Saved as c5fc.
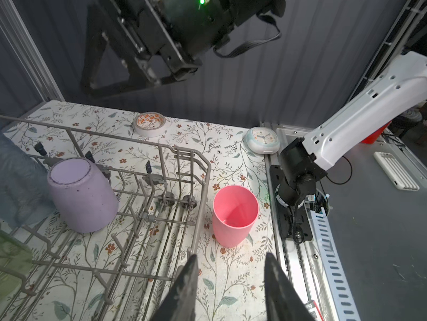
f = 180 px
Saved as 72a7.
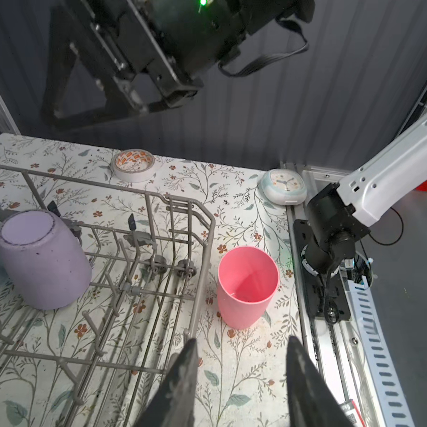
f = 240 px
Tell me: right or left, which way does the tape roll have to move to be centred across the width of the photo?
right
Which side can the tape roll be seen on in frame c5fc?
left
